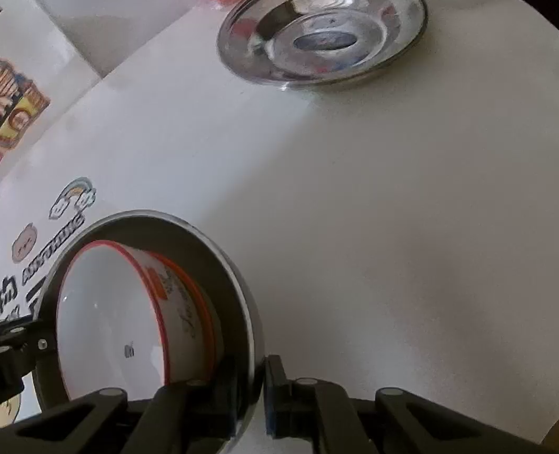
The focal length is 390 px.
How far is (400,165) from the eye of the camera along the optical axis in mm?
231

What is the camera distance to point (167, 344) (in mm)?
108

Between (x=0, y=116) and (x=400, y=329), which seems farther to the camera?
(x=0, y=116)

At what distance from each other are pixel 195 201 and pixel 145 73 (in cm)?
18.3

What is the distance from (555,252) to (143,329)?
21.4 cm

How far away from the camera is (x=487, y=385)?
6.43 inches

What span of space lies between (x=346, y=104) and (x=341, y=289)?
0.433 feet

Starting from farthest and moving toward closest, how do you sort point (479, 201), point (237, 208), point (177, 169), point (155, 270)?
1. point (177, 169)
2. point (237, 208)
3. point (479, 201)
4. point (155, 270)

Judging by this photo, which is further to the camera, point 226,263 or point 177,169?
point 177,169

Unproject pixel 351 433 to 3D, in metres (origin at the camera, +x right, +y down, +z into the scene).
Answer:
(0.015, 0.040, 0.068)

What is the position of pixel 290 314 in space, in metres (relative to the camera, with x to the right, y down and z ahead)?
(0.007, 0.049, 0.214)

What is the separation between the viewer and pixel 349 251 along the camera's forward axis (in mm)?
219

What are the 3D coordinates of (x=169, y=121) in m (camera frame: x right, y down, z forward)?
(-0.091, -0.091, 0.314)

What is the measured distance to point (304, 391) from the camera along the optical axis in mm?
96

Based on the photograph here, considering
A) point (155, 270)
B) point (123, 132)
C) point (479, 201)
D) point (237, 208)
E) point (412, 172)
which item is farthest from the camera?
point (123, 132)

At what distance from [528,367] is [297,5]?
12.60 inches

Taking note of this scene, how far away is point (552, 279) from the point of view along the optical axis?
176mm

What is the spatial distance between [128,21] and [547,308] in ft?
1.47

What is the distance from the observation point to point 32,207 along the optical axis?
0.34 m

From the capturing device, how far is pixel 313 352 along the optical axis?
7.90 inches

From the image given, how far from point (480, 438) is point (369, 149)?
0.20 meters

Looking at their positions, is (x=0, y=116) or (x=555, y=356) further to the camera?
(x=0, y=116)

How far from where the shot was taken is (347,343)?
0.20 meters
